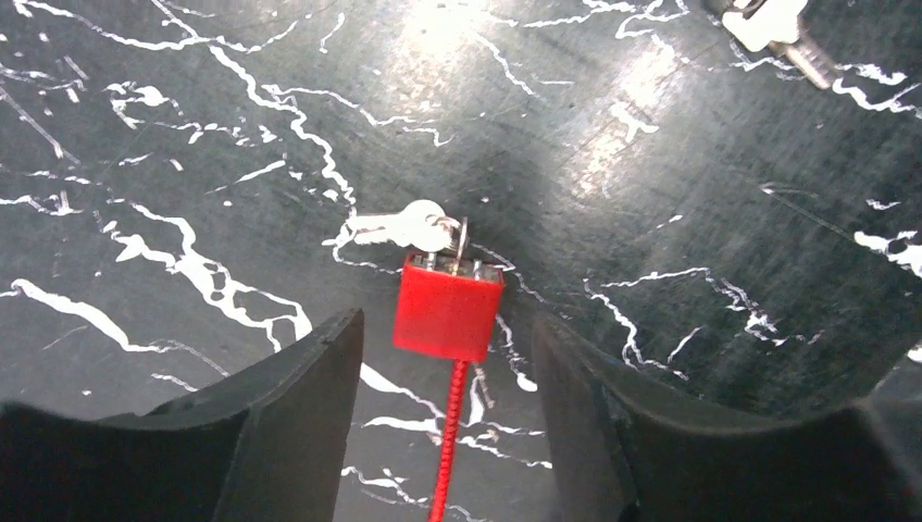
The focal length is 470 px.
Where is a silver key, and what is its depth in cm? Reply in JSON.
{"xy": [407, 226], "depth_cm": 16.7}
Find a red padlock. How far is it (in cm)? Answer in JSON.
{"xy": [448, 310], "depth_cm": 15.3}
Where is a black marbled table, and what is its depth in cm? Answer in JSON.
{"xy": [674, 218], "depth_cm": 16.1}
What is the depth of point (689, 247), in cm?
16.4
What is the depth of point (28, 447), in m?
0.04
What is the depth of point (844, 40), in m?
0.14
